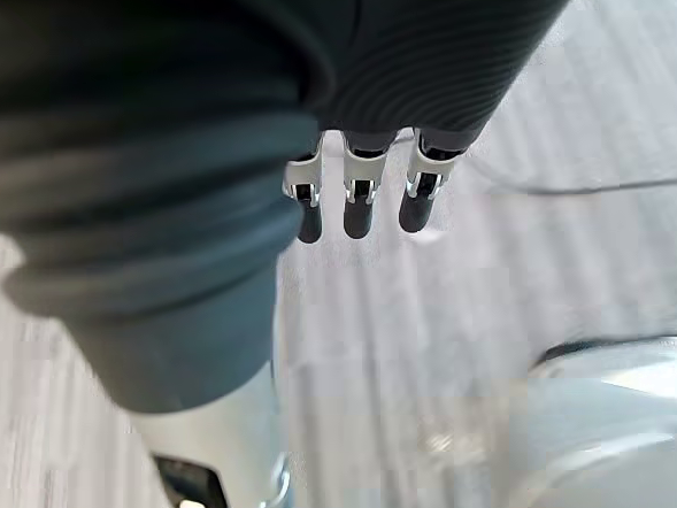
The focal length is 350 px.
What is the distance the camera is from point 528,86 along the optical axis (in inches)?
24.99

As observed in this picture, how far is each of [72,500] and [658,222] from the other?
1.247 metres

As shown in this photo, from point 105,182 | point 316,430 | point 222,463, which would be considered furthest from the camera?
point 316,430

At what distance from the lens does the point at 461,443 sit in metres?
0.520

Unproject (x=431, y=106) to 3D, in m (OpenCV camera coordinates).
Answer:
(0.022, -0.035, 0.083)

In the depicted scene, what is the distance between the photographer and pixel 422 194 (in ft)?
0.521

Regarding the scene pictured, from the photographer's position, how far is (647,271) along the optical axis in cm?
50.3

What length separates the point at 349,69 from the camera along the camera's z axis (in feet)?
0.226

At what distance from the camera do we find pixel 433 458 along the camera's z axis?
527mm

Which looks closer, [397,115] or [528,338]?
[397,115]

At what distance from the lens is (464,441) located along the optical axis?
1.703 ft

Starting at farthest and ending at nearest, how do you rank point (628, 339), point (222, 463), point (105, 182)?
point (628, 339), point (222, 463), point (105, 182)

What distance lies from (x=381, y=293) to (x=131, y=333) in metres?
0.581

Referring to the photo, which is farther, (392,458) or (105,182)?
(392,458)

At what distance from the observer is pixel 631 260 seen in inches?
20.24

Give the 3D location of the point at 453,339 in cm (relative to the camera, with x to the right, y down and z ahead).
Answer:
(18.7, 14.0, 56.3)

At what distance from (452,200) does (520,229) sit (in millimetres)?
121

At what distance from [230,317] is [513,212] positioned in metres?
0.618

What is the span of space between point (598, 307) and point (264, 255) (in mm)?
601

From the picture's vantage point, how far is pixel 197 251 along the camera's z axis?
55mm

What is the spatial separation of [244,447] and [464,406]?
545 millimetres

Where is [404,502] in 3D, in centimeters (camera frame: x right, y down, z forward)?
(10.1, 38.4, 52.5)

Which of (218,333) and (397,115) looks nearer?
(218,333)
